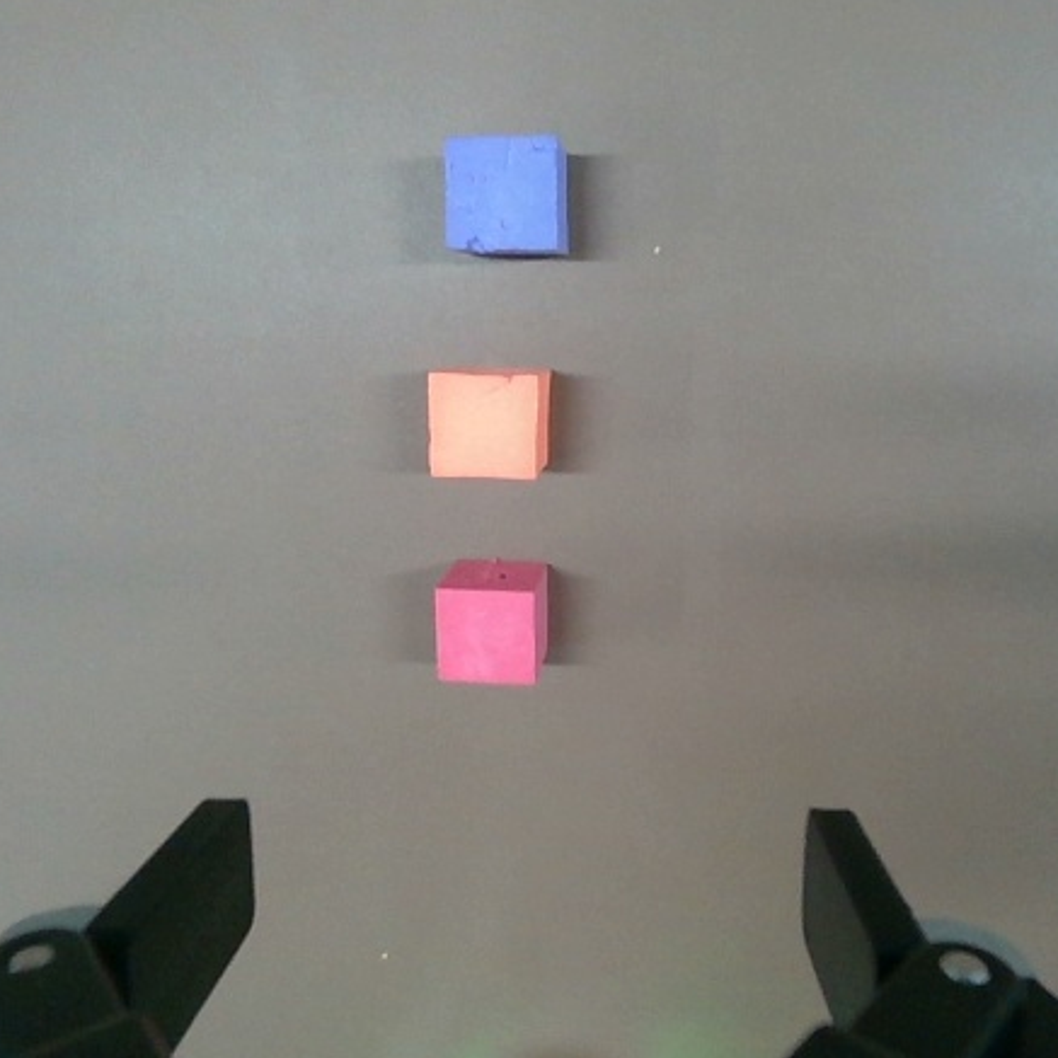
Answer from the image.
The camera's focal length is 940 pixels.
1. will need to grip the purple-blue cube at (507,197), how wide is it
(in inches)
Something like 2.6 inches.
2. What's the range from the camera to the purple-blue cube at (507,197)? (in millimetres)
502 millimetres, roughly.
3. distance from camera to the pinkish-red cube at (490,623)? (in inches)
Estimated at 21.9 inches.
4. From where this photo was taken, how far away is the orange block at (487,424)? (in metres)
Looks like 0.529 metres.
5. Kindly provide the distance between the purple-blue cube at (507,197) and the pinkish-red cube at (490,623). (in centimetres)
Roughly 24.1 centimetres in a straight line.
